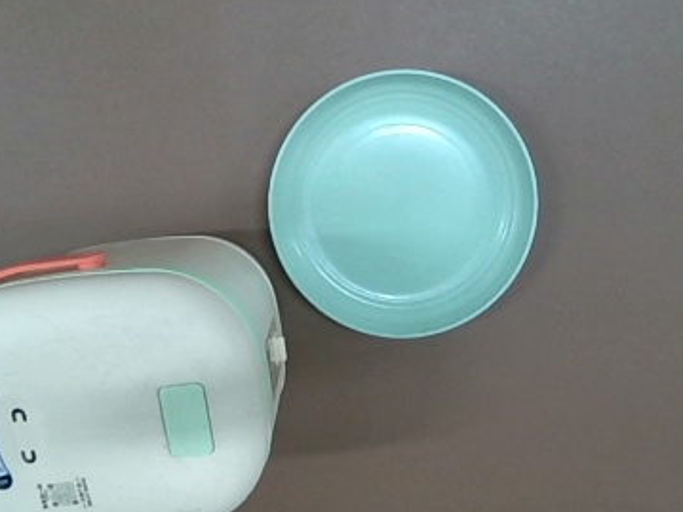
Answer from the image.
1. Ignore everything else; how wide is the plate at <406, 200> (cm)? Number only.
20
2. Camera-wise, the plate at <406, 200> or the rice cooker at <103, 400>, which is closer?
rice cooker
3. Not the pixel distance, the real one: how far is the button at <187, 419> from the rice cooker at <103, 400> (cm)? Number only.
5
4. Depth estimate for the button at <187, 419>, please. Give it in cm. Number only.
42
